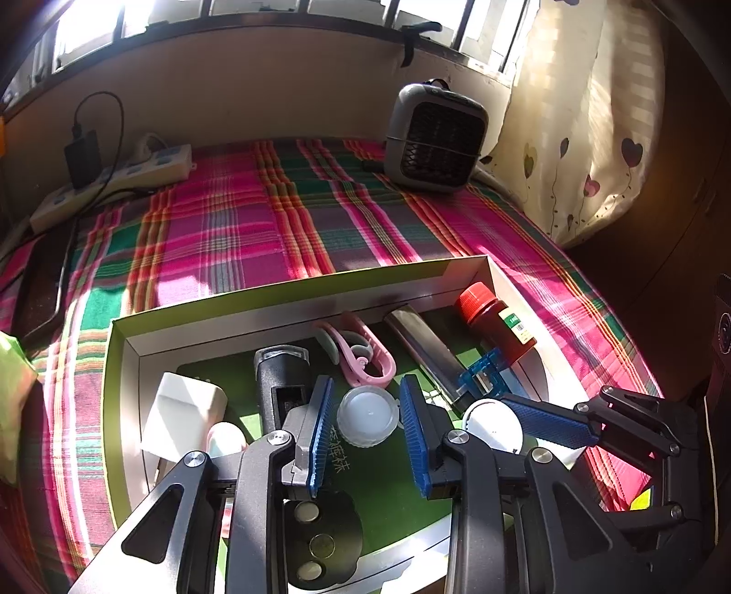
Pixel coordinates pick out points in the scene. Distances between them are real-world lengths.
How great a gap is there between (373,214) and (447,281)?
0.114 meters

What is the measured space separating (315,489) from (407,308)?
0.414ft

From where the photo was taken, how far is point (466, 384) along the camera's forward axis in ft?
0.474

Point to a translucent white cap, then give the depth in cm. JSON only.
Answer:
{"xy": [368, 421], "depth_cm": 11.5}

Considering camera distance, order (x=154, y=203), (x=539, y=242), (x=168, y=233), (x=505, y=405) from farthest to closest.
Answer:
(x=539, y=242), (x=154, y=203), (x=168, y=233), (x=505, y=405)

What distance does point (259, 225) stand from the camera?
0.712 feet

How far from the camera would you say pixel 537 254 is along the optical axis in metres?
0.293

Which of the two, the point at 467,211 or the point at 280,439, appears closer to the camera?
the point at 280,439

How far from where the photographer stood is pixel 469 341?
17.8cm

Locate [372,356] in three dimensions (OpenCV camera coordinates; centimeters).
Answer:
(0.4, 2.3, 14.0)

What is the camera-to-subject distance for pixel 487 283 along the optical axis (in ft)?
0.622

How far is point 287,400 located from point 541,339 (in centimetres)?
15.4

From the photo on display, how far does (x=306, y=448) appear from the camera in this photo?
7.5 centimetres

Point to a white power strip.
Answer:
(114, 183)

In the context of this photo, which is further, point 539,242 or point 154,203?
point 539,242

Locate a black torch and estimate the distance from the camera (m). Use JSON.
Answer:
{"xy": [279, 379], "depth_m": 0.116}

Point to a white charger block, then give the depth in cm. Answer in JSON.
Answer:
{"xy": [183, 414], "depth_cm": 9.6}

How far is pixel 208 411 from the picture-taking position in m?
0.100

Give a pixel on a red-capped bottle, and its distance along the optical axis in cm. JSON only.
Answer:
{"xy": [498, 322], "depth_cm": 15.6}

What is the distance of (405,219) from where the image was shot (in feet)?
0.878

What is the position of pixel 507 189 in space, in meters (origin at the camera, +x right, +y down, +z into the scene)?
(0.252, -0.213, 0.415)

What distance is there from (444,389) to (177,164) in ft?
1.119

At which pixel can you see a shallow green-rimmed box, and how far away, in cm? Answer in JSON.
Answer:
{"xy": [293, 295], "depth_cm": 14.2}
